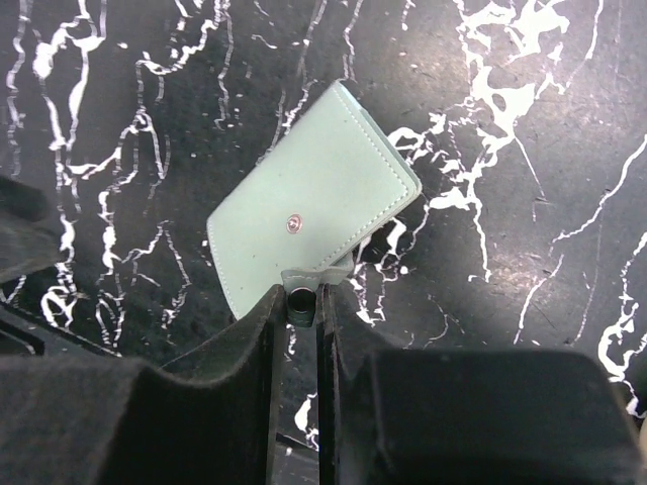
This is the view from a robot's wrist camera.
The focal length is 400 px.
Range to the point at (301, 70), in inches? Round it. I'd estimate 8 in.
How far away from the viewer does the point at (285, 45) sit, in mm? 198 mm, roughly.
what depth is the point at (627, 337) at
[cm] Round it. Depth: 20 cm.
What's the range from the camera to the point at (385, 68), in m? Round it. Maybe 0.19 m.
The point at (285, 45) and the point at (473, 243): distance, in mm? 138 mm or so.
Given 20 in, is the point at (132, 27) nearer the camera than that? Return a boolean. true
